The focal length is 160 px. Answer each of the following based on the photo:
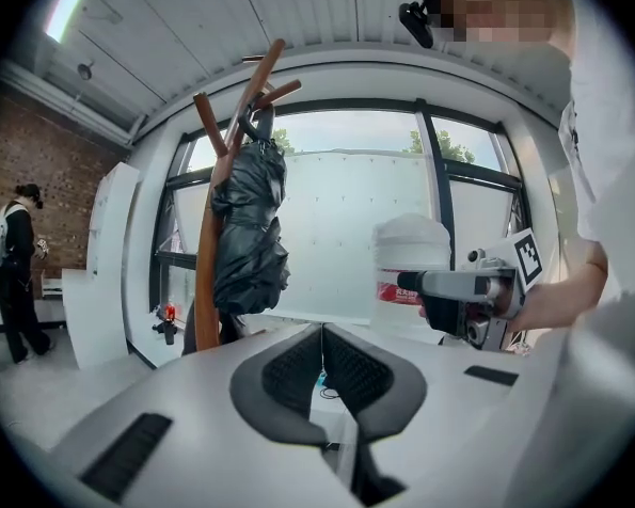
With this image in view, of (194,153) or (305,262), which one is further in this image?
(194,153)

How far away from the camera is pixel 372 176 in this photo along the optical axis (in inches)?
40.33

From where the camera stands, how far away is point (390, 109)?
996mm

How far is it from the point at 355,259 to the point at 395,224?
579 millimetres

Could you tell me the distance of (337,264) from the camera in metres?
1.044

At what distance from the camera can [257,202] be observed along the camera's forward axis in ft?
0.548

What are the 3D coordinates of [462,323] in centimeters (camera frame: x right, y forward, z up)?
(16.8, 14.1, -8.4)

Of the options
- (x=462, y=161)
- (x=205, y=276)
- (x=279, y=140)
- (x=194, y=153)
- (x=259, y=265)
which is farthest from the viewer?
(x=194, y=153)

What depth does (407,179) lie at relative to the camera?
975mm

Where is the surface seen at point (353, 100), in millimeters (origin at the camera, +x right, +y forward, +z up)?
(308, 1044, 1333)

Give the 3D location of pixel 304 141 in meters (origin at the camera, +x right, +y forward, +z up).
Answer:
(-0.111, 1.152, 0.927)

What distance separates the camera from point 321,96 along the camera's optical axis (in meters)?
1.044

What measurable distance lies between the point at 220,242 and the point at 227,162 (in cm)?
11.4

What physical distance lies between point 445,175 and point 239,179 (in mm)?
1235

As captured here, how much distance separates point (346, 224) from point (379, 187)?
0.356 meters

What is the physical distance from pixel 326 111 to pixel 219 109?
109.0 cm

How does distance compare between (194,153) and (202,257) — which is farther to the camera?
(194,153)

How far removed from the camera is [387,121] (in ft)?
3.358

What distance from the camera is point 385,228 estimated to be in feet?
1.571

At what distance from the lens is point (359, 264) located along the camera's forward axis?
101.7 centimetres

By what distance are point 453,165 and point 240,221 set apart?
1.350 m

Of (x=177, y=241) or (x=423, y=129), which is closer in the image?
(x=423, y=129)

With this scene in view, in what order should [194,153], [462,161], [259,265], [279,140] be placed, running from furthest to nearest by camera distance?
[194,153]
[279,140]
[462,161]
[259,265]
